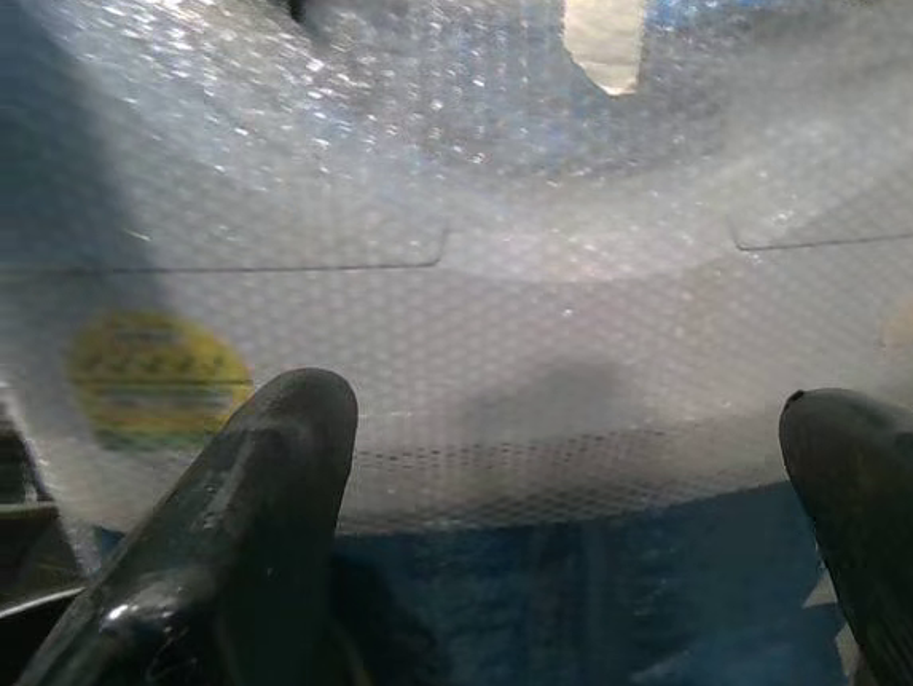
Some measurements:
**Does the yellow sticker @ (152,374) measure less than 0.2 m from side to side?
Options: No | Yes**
Yes

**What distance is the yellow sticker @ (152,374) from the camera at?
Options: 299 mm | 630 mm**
299 mm

